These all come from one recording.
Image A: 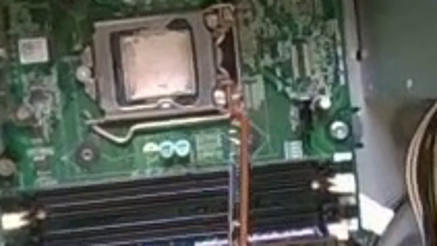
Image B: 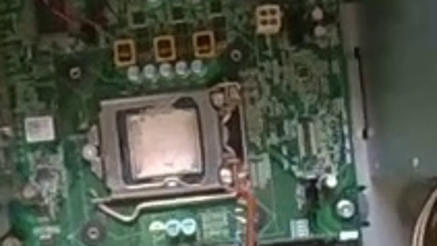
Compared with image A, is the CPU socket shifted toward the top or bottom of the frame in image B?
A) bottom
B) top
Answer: A) bottom
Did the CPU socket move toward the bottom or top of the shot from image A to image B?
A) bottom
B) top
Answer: A) bottom
